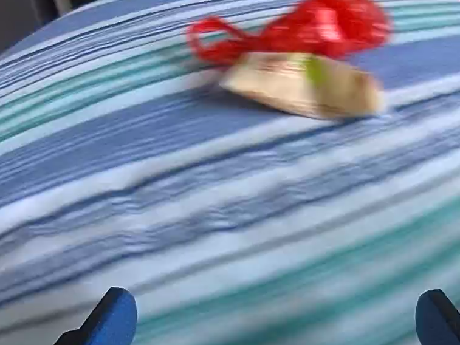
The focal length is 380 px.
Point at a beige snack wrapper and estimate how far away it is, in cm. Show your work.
Position in the image: (308, 86)
Endpoints: (229, 69), (383, 100)
Size in the image = sqrt((383 - 229)^2 + (100 - 69)^2) = 157 px
Real size: about 8.6 cm
Distance = focal length * real size / size in the image = 380 * 8.6 / 157 = 20.8 cm
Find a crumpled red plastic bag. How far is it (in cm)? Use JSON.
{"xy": [326, 25], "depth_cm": 20.7}
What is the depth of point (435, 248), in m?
0.159
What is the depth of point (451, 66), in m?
0.256
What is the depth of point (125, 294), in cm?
10.7
